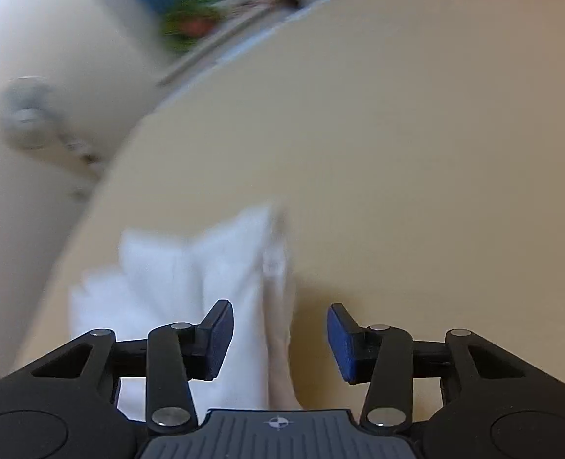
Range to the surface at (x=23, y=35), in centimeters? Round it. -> Estimated at 155 cm.
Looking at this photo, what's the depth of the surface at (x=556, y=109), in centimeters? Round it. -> About 29 cm.
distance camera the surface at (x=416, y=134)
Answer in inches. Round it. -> Maybe 16 in.
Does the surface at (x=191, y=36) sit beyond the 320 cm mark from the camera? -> Nope
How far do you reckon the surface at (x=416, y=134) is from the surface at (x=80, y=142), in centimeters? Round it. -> I get 204 cm.
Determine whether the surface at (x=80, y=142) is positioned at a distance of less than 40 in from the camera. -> Nope
